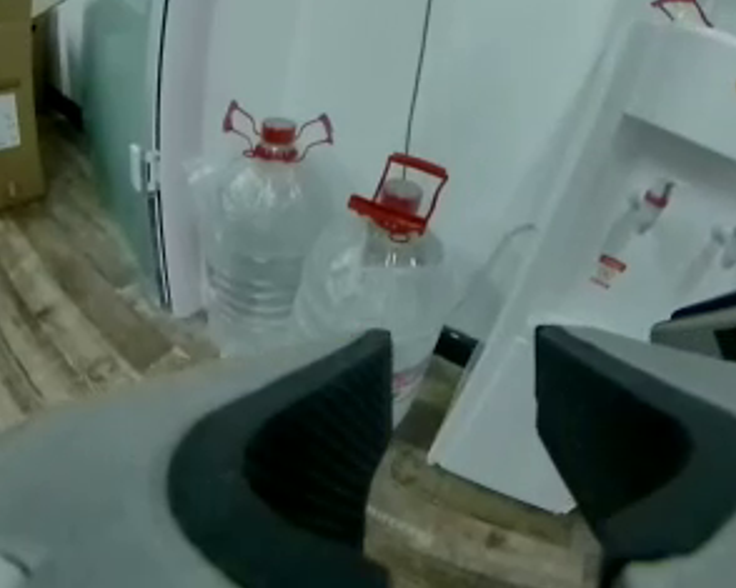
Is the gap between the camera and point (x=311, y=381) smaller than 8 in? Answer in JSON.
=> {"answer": true}
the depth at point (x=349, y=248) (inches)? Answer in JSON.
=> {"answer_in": 22.5}
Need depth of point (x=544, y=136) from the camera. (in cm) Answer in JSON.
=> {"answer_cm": 57.2}
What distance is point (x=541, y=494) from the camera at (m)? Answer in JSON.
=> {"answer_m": 0.719}
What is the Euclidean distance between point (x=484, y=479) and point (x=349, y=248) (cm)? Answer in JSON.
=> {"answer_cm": 54.2}
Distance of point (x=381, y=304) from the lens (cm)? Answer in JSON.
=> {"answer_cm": 56.3}
